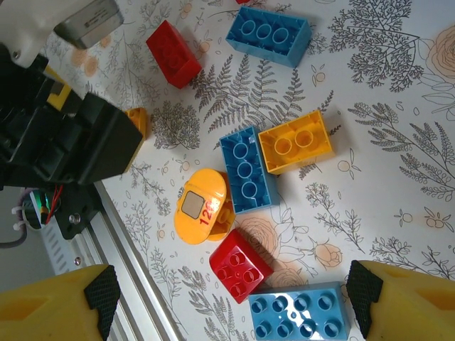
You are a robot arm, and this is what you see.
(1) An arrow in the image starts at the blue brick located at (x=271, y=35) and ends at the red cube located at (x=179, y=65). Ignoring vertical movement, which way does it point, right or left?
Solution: Left.
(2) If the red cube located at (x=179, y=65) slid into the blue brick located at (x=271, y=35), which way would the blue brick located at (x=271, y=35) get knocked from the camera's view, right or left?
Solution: Right.
